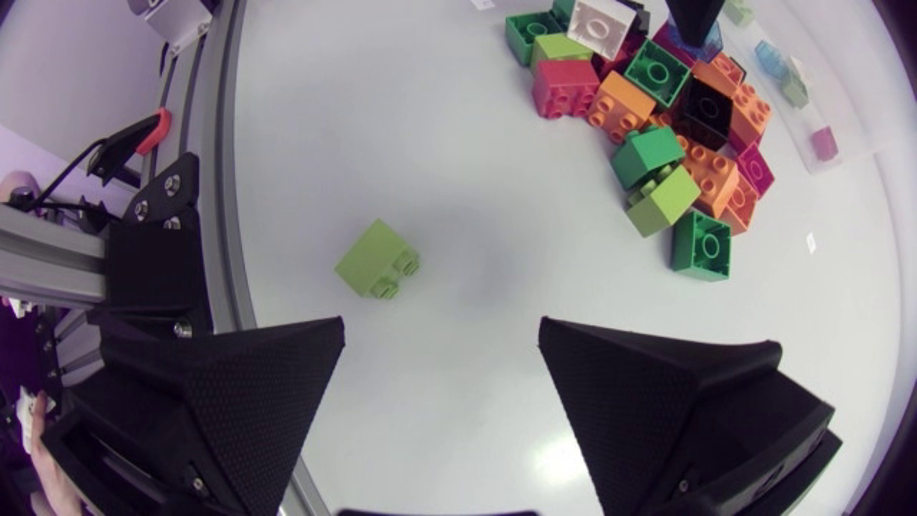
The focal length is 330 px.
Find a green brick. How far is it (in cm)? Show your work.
Location: (380, 258)
Edges: (354, 290), (402, 239)
Size in the image = sqrt((402 - 354)^2 + (290 - 239)^2) = 70 px
True size: about 3.1 cm
Depth = focal length * true size / size in the image = 330 * 3.1 / 70 = 14.6 cm
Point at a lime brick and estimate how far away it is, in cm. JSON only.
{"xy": [664, 198], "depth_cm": 13.3}
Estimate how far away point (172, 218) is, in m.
0.14
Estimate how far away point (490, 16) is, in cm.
20.3
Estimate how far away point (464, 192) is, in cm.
17.6
